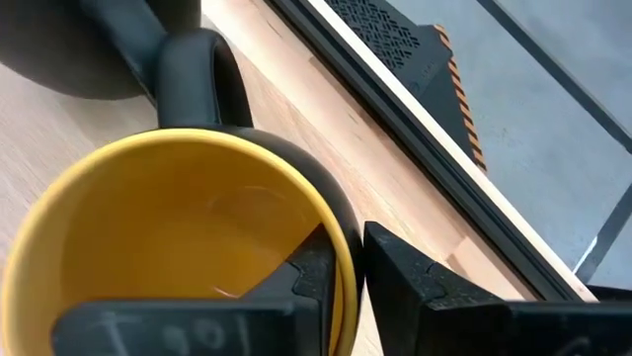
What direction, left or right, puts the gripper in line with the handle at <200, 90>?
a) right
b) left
b
